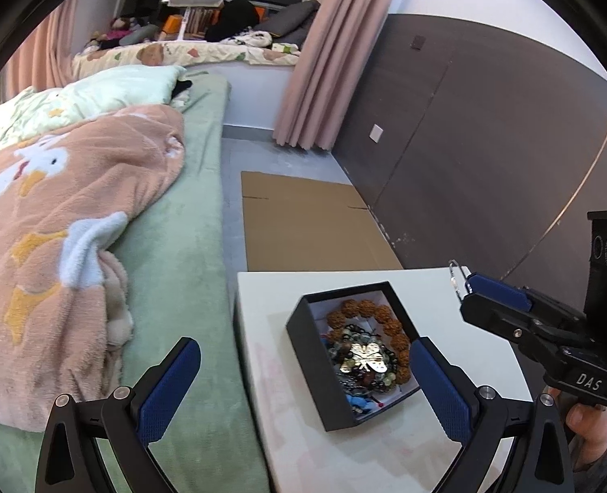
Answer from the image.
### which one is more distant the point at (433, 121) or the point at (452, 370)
point at (433, 121)

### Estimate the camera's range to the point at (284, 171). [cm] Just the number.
138.5

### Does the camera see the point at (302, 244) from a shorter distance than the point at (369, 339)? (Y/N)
N

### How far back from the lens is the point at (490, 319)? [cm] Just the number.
10.6

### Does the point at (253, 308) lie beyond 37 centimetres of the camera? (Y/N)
N

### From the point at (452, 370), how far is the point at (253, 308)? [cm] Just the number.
20.7

